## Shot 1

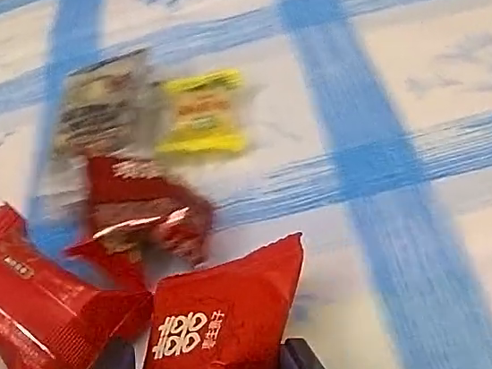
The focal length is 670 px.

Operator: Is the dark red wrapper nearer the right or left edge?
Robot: left
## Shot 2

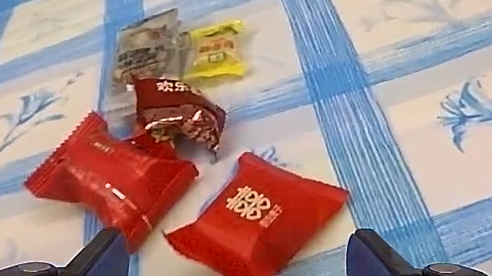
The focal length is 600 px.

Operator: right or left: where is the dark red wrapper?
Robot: left
